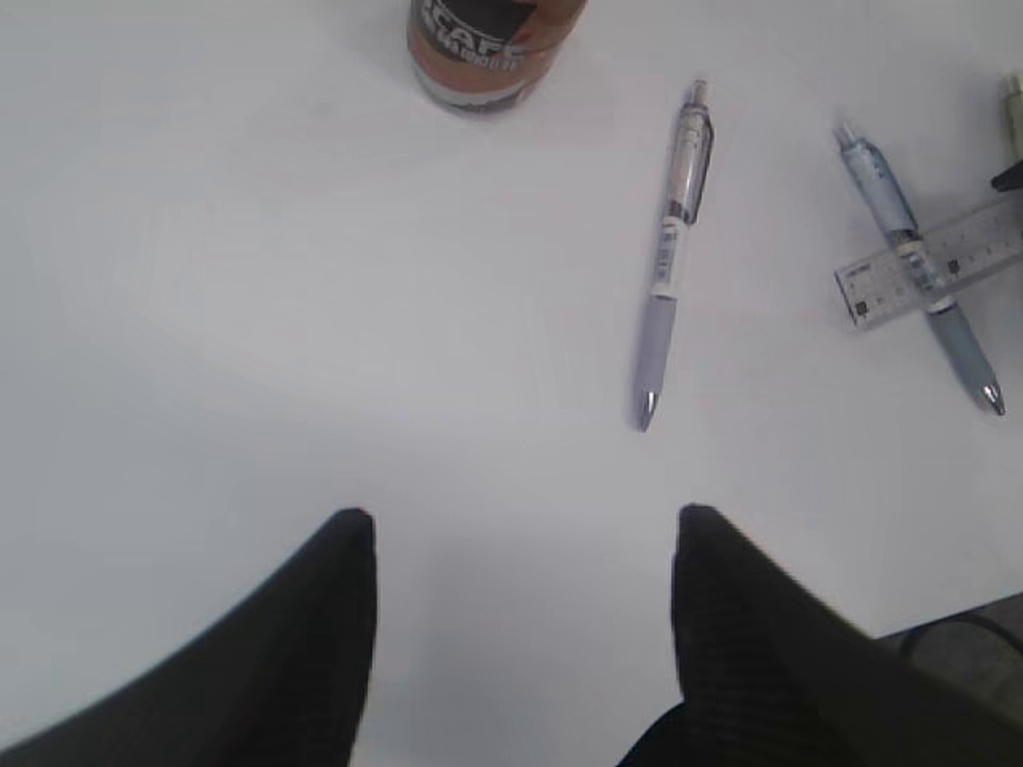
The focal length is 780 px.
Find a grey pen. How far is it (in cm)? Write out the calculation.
Position in the image: (694, 131)
Edge pixels: (644, 430), (703, 82)
Span in pixels = sqrt((703 - 644)^2 + (430 - 82)^2) = 353 px
Actual span ≈ 14.3 cm
Distance = focal length * actual span / span in pixels = 780 * 14.3 / 353 = 31.6 cm
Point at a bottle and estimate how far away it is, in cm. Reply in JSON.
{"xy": [481, 51], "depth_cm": 24.6}
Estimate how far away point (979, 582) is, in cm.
33.6
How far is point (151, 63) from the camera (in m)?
0.276
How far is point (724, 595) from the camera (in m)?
0.095
